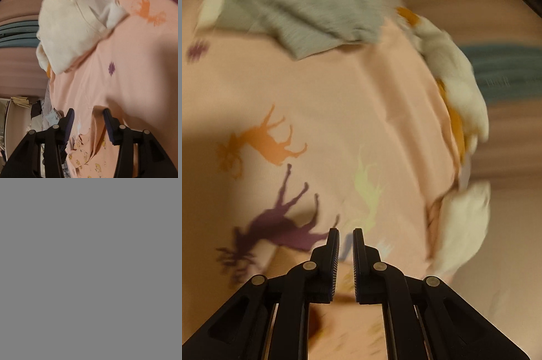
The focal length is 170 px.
The camera sees point x=429, y=190 at a depth of 40.4 cm.
The distance between the lens and the peach garment at x=350, y=326 is 16.5 cm.
The straight-line distance between point x=368, y=104 and the peach garment at x=350, y=326 is 33.5 cm.
The depth offset of point x=297, y=235 relative to point x=231, y=219 is 4.5 cm.
The distance of point x=429, y=190 from point x=346, y=111 is about 29.1 cm.
The range from the camera to point x=353, y=138 is 21.8 cm.
As far as I can tell, point x=368, y=104 is 26.1 cm from the camera.
